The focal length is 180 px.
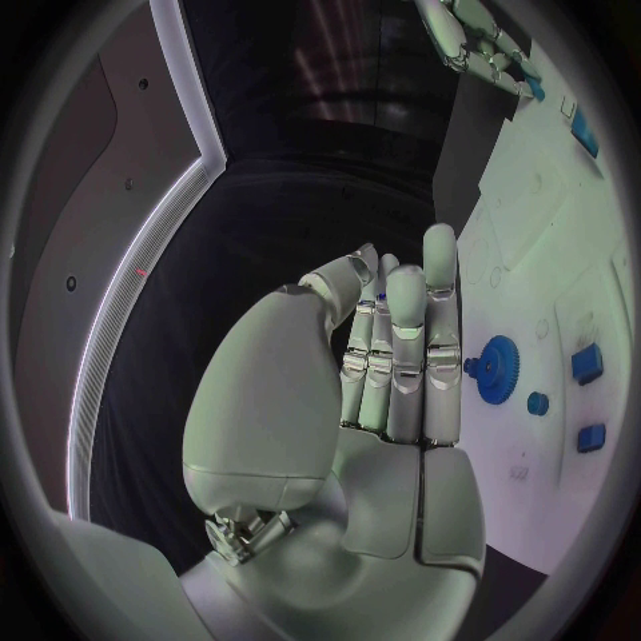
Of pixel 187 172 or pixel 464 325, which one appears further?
pixel 187 172

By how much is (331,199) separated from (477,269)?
0.854 meters

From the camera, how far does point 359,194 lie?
905mm

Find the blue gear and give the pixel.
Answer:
(496, 365)

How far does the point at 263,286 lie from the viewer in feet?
2.582

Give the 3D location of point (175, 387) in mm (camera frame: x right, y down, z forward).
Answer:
(-709, 255, 688)

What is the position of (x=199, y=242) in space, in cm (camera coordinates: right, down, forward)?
(-78.9, -40.7, 97.1)

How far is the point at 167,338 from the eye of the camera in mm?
776

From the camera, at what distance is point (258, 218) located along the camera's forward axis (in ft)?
3.084

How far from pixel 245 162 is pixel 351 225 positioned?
1.116m

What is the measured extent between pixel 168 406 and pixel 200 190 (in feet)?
4.327

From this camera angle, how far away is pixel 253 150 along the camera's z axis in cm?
116.8

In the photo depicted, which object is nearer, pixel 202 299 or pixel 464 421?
pixel 464 421

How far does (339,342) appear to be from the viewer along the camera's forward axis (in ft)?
2.099

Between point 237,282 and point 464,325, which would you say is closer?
point 464,325

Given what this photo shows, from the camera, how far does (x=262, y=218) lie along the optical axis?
0.936 meters

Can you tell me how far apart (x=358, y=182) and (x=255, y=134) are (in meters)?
0.877

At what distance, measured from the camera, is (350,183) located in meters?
0.942
